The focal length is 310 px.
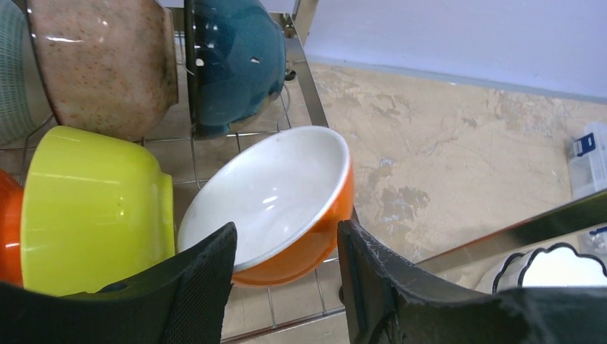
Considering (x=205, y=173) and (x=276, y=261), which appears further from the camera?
(x=205, y=173)

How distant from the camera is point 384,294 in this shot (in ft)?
0.250

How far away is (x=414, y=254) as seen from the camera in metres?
0.314

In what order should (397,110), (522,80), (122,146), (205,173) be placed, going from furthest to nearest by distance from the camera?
(522,80) → (397,110) → (205,173) → (122,146)

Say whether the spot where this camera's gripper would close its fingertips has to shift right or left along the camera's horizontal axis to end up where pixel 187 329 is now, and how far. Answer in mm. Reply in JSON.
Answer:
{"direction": "left", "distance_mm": 25}

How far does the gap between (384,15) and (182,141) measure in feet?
0.936

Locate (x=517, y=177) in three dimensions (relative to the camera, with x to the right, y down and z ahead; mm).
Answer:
(275, 3, 399)

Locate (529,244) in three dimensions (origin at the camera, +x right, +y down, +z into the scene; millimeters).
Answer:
(81, 26, 112)

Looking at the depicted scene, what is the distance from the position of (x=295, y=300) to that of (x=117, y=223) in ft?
0.567

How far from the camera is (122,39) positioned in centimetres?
16.7

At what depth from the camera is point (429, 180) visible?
1.183ft

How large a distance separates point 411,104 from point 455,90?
0.089 metres

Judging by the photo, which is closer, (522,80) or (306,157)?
(306,157)

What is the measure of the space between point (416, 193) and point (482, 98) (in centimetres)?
21.7

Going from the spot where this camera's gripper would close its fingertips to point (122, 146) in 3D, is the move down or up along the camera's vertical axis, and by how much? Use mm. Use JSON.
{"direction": "up", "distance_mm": 40}

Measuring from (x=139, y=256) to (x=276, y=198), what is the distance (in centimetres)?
7.9

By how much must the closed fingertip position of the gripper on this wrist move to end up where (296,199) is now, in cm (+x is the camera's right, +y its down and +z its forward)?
(0.1, -1.0, 3.5)

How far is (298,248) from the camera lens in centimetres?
14.3

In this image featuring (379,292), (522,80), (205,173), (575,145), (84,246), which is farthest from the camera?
(522,80)

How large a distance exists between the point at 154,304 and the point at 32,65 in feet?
0.675

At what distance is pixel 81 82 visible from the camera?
0.161 m

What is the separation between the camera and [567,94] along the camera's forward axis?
0.527 m

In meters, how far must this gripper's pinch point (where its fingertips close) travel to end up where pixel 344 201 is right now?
0.028

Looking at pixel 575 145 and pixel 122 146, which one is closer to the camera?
pixel 122 146

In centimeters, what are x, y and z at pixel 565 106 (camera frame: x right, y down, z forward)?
(42.2, -11.3, 50.0)

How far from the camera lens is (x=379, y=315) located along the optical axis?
0.264 ft

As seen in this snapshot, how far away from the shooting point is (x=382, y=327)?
0.255 feet
